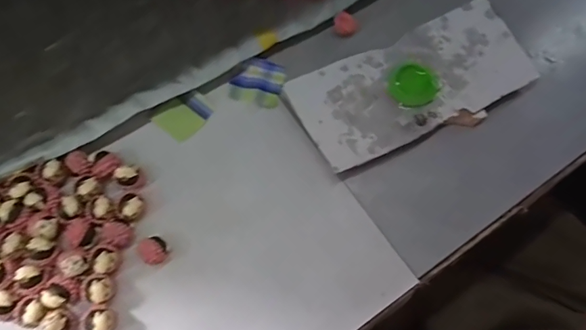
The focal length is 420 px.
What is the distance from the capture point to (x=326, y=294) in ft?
0.965

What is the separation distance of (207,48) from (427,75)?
17.7cm

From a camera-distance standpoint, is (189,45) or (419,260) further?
(189,45)

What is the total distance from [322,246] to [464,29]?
0.711 feet

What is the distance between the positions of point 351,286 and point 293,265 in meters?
0.044

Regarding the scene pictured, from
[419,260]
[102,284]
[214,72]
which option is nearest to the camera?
[102,284]

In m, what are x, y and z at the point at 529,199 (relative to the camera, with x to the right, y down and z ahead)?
(0.180, 0.026, 0.318)

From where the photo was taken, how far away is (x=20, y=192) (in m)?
0.296

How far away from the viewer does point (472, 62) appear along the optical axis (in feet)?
1.122

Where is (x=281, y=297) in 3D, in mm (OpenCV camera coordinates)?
(-8, 93, 294)

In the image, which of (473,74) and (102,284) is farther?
(473,74)

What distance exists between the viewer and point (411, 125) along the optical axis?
316 millimetres

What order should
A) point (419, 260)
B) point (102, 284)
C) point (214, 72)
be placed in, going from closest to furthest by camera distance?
point (102, 284), point (419, 260), point (214, 72)

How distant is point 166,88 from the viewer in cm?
32.6

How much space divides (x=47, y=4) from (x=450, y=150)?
362 mm

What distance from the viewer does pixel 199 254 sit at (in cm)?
29.9

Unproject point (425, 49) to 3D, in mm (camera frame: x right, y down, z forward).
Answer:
(108, -95, 343)

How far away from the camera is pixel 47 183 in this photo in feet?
0.994

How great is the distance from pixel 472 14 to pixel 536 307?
322 mm

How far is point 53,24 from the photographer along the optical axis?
0.351 metres

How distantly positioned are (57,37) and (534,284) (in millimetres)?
564

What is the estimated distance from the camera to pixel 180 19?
350 millimetres

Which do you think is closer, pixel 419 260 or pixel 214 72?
pixel 419 260
